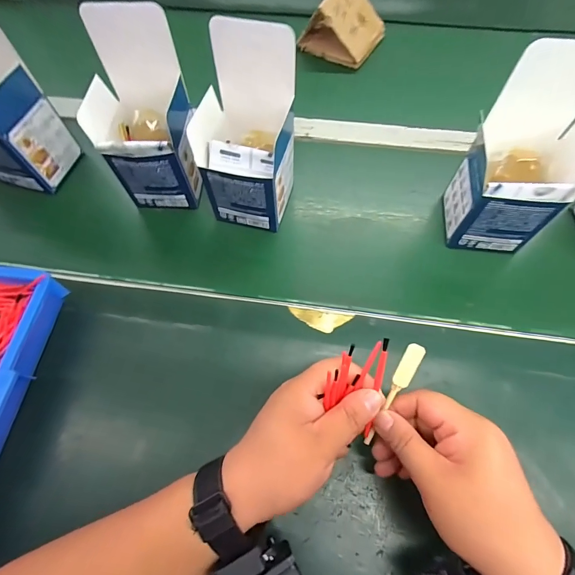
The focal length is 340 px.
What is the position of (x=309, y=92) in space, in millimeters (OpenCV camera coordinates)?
(38, -335, 586)

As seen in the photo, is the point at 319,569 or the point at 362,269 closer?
the point at 319,569

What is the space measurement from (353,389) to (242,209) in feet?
0.78

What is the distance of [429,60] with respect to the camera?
1.837 feet

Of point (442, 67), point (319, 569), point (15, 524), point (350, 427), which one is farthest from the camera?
point (442, 67)

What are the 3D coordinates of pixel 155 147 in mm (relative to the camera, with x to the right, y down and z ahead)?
(-136, -144, 351)

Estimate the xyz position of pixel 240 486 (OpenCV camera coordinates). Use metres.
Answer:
(-0.032, 0.133, 0.229)

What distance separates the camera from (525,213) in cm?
33.8

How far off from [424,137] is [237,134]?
10.56 inches

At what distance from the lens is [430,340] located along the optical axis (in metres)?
0.35

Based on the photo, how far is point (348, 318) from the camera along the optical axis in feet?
1.21

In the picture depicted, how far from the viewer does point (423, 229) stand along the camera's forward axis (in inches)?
16.77

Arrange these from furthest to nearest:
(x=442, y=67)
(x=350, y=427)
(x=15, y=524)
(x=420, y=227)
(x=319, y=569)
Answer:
(x=442, y=67), (x=420, y=227), (x=15, y=524), (x=319, y=569), (x=350, y=427)

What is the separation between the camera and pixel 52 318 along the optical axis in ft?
1.17

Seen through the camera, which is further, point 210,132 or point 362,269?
point 362,269

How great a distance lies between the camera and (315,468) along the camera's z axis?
0.23m

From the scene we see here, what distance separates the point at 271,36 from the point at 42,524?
1.644ft

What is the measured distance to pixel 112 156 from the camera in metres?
0.36

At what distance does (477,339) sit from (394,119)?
0.43 metres

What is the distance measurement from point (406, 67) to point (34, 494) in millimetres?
755

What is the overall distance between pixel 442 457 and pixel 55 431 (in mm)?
359

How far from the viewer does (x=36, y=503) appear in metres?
0.33

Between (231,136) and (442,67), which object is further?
(442,67)
